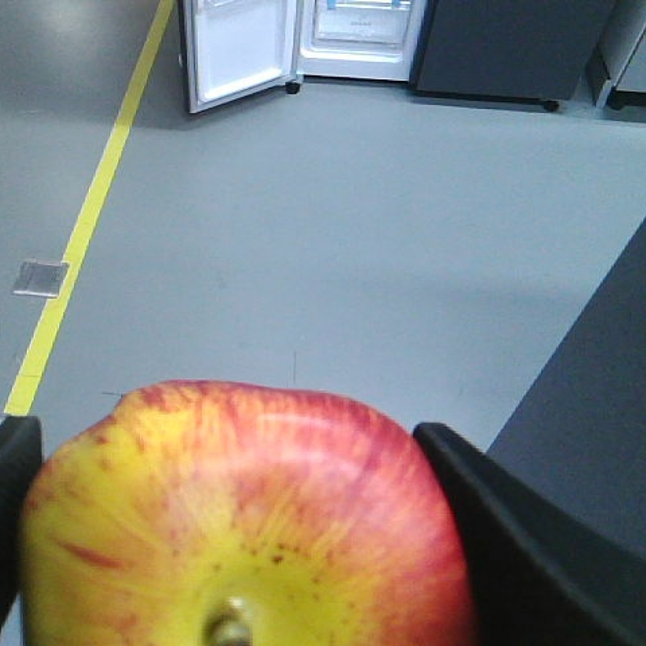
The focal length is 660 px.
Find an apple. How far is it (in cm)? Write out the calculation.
Pixel: (224, 514)
Edge pixels: (23, 513), (450, 513)
Size in the image = 450 - 23 = 427 px
Physical size ≈ 6.3 cm
Distance from the camera = focal length · physical size / size in the image = 660 · 6.3 / 427 = 9.7 cm
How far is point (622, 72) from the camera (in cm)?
202.9
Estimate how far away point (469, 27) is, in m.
1.958
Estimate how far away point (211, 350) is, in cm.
155.6
